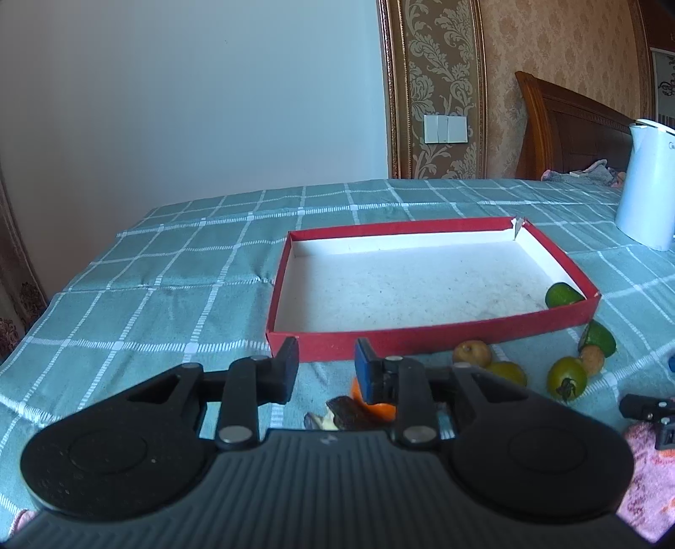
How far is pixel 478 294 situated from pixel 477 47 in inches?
38.13

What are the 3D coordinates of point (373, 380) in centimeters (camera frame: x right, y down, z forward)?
(1.6, 3.8, 10.1)

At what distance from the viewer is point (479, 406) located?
2.68 inches

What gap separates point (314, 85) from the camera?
0.771 m

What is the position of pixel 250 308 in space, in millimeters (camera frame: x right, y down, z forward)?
(-78, 42, 309)

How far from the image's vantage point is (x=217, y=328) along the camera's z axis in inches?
11.29

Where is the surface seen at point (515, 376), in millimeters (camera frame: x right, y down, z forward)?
(125, 73, 173)

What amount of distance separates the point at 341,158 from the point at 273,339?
2.500 ft

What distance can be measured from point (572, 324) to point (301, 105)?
0.815 meters

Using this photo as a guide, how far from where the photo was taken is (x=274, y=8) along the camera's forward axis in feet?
2.090

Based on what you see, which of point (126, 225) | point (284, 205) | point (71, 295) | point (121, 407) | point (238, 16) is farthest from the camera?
point (126, 225)

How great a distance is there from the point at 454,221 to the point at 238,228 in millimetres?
333

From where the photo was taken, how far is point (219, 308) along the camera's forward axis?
315 millimetres

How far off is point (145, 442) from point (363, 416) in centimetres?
14.0

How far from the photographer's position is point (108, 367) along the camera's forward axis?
0.776 ft

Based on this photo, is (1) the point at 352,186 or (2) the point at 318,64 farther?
(2) the point at 318,64

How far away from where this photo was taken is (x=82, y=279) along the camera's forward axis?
393 millimetres

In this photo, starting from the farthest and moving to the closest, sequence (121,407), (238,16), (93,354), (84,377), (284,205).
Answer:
1. (238,16)
2. (284,205)
3. (93,354)
4. (84,377)
5. (121,407)

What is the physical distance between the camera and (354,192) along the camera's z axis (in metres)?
0.618

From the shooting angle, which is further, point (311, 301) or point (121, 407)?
point (311, 301)

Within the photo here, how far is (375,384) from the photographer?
0.100m

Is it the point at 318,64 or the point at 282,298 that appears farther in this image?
the point at 318,64

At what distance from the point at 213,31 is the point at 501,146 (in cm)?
108.7
